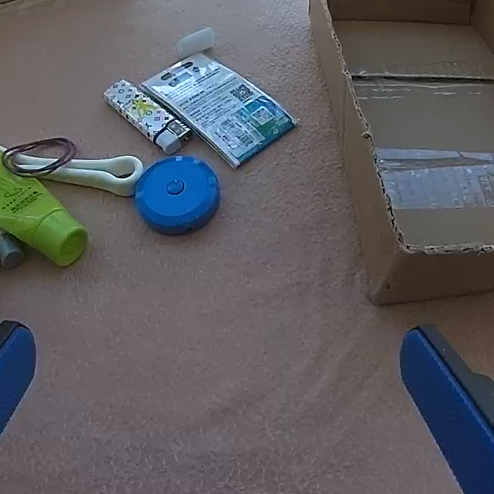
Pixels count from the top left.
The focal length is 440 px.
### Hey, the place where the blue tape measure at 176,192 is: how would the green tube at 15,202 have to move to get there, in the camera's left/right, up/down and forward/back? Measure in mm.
Right 100 millimetres, up 6 millimetres, forward 2 millimetres.

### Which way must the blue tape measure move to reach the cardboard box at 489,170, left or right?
Right.

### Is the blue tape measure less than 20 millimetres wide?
No.

